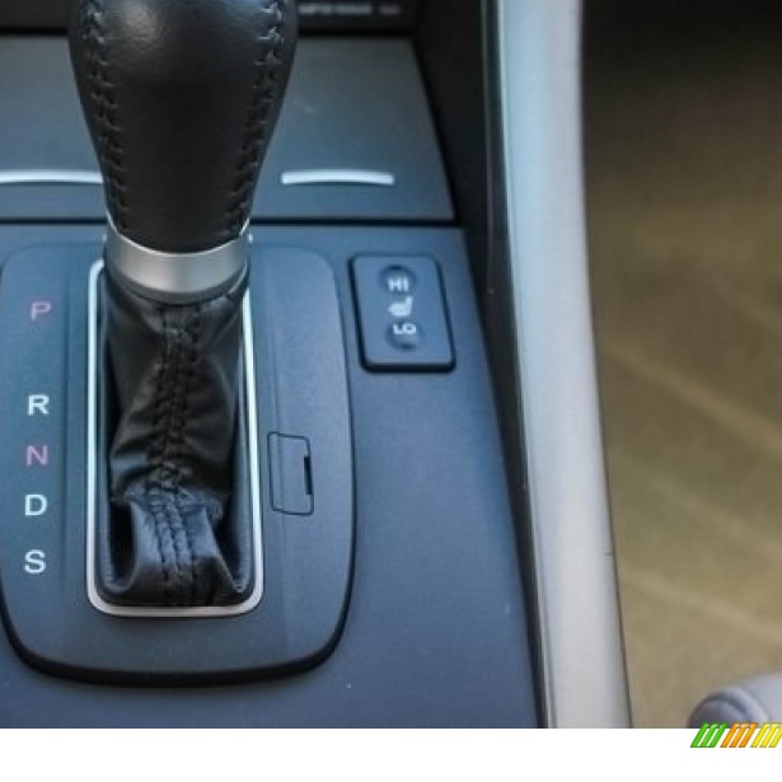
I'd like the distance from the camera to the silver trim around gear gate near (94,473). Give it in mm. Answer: approx. 638 mm
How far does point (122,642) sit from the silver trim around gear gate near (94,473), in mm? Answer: approx. 51 mm
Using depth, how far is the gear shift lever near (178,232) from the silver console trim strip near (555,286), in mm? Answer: approx. 157 mm
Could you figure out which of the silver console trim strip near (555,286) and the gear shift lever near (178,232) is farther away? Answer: the silver console trim strip
